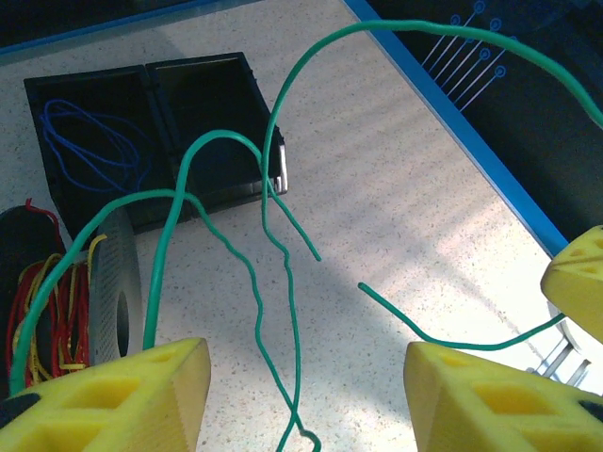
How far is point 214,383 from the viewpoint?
38.8 centimetres

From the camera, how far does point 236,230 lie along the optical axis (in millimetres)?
456

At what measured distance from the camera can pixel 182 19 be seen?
56.1cm

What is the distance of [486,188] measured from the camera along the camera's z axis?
0.587 metres

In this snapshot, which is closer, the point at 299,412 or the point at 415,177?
the point at 299,412

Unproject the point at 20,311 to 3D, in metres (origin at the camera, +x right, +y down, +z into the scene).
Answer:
(-0.183, 0.056, 0.236)

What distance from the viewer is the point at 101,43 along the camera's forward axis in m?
0.505

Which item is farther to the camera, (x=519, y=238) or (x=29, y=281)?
(x=519, y=238)

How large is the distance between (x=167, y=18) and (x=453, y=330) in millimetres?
614

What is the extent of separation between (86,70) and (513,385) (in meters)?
0.580

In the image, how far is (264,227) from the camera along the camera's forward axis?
46.5cm

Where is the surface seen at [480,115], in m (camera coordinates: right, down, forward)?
(0.305, -0.188, 0.623)

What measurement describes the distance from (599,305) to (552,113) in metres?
0.500

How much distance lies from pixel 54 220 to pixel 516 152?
2.124 ft

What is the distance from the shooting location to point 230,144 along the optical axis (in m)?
0.493

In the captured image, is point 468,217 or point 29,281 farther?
point 468,217

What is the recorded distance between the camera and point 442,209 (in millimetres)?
549
